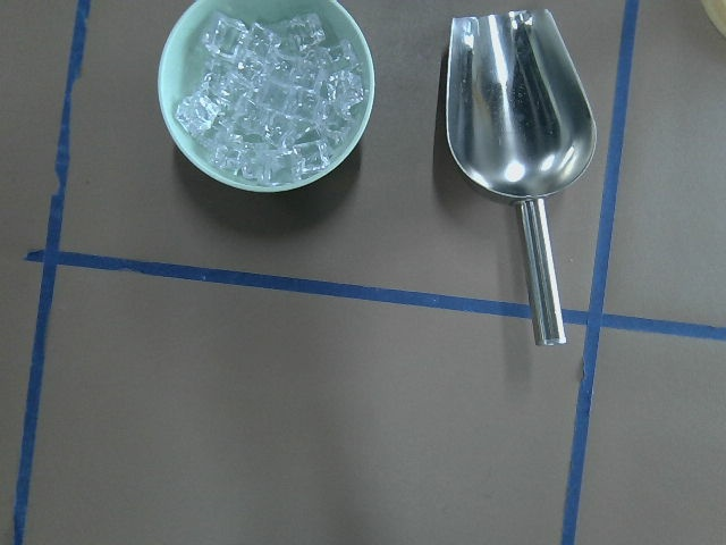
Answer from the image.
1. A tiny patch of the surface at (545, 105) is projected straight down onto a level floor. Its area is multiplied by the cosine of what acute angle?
30°
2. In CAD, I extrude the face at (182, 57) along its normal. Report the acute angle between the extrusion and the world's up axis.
66°
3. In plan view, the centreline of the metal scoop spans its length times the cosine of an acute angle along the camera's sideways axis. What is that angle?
89°
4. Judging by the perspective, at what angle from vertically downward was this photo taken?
0°
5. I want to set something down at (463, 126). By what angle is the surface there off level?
27°
